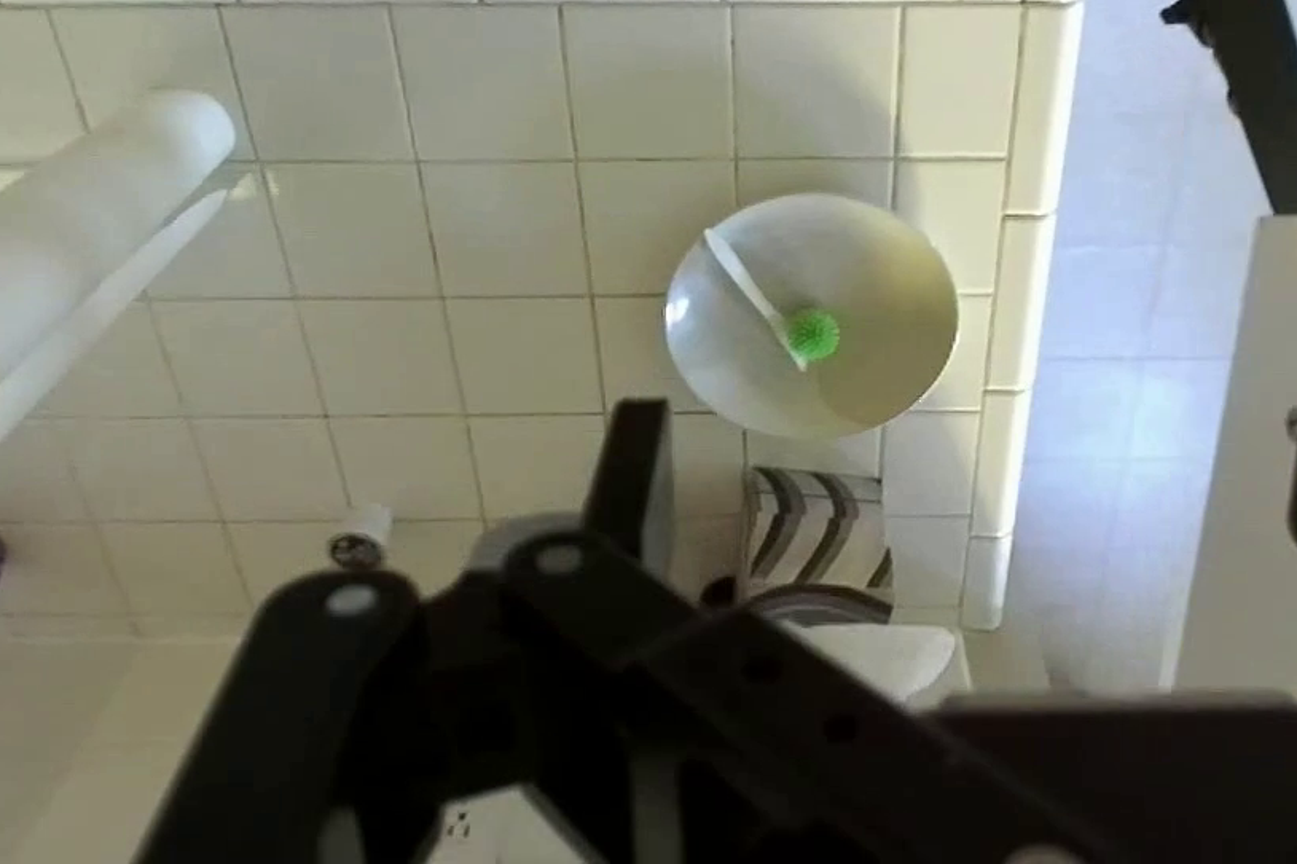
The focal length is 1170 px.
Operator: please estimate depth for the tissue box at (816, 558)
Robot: About 875 millimeters
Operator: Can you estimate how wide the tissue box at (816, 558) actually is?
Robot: About 110 millimeters
